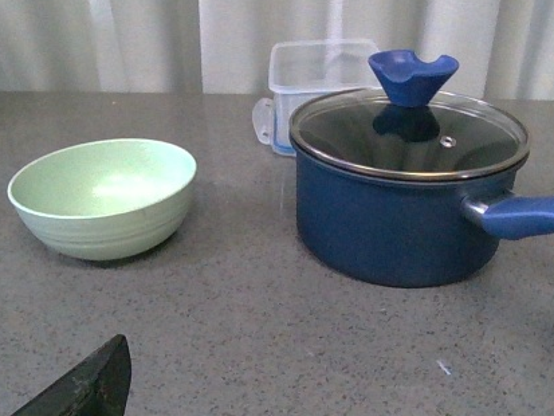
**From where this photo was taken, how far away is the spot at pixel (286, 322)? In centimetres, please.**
33.3 centimetres

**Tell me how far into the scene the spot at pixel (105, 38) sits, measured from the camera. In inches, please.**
28.9 inches

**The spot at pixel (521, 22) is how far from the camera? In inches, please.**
27.9 inches

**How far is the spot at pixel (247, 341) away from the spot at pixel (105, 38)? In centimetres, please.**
56.0 centimetres

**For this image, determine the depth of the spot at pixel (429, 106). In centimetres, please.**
40.2 centimetres

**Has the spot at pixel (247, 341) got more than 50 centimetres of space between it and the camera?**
No

